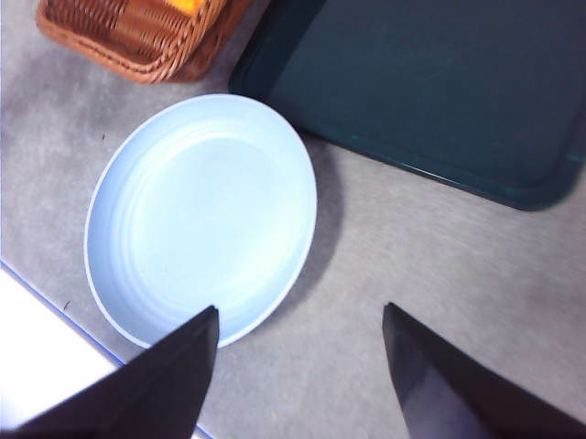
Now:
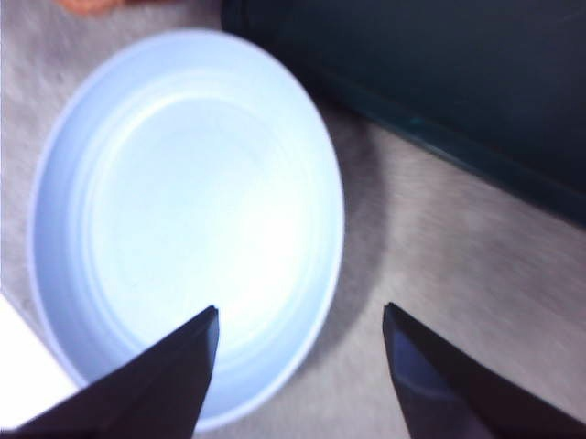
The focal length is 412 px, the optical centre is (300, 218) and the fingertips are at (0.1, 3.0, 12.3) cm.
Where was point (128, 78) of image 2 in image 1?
[165, 128]
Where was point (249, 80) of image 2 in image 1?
[252, 124]
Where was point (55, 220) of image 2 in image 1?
[103, 231]
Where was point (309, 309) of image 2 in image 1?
[294, 262]
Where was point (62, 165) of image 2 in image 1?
[110, 190]
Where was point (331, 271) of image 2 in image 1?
[307, 237]
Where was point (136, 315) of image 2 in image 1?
[166, 291]
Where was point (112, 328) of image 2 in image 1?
[147, 304]
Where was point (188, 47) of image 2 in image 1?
[210, 105]
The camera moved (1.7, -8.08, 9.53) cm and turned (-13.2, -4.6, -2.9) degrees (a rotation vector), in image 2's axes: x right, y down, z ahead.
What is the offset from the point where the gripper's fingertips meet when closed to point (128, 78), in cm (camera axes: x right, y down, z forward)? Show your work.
Same point in image 1: (165, 128)
Lens distortion: small
Without the rotation = (165, 128) rotated by (13.2, 4.6, 2.9) degrees = (199, 18)
Parallax in x = 199 - 128 = 71 px
Pixels from centre = 199 - 300 = -101 px
Depth = (focal length * move right - pixels from centre * move ahead) / parallax = (412 * 1.7 - (-101) * 9.53) / 71 = (700.4 - (-962.53)) / 71 = 1662.93 / 71 = 23.4 cm
Right of the camera = (x - centre x) * depth / focal length = (128 - 300) * 23.4 / 412 = -9.8 cm
Down from the camera = (y - centre y) * depth / focal length = (78 - 218) * 23.4 / 412 = -8.0 cm
Offset = (right, down, depth) - fingertips = (-9.8, -8.0, 23.4) - (0.1, 3.0, 12.3) = (-9.9, -11.0, 11.1) cm
Between the fingers? no
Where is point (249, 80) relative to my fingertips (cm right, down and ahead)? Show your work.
Same point in image 1: (252, 124)
Lens distortion: small
Without the rotation = (252, 124) rotated by (13.2, 4.6, 2.9) degrees = (290, 16)
Parallax in y = 16 - 80 = -64 px
Pixels from centre = 16 - 218 = -202 px
Depth = (focal length * move down - pixels from centre * move ahead) / parallax = (412 * (-8.08) - (-202) * 9.53) / (-64) = (-3328.96 - (-1925.06)) / (-64) = -1403.9 / (-64) = 21.9 cm
Right of the camera = (x - centre x) * depth / focal length = (249 - 300) * 21.9 / 412 = -2.7 cm
Down from the camera = (y - centre y) * depth / focal length = (80 - 218) * 21.9 / 412 = -7.3 cm
Offset = (right, down, depth) - fingertips = (-2.7, -7.3, 21.9) - (0.1, 3.0, 12.3) = (-2.8, -10.3, 9.6) cm
Between the fingers? no
